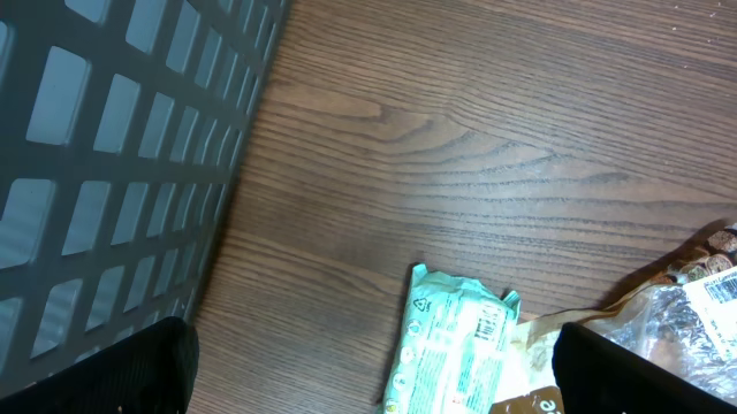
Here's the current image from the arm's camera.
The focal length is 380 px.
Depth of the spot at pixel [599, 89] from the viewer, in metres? 0.270 m
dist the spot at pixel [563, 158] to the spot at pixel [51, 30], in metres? 0.287 m
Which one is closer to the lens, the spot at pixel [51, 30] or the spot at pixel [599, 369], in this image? the spot at pixel [599, 369]
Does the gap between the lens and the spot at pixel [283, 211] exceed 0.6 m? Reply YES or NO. NO
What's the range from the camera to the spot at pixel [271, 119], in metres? 0.287 m
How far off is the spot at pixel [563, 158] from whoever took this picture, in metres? 0.272 m
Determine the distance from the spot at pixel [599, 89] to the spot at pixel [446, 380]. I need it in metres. 0.236 m
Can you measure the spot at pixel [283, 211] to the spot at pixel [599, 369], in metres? 0.241 m
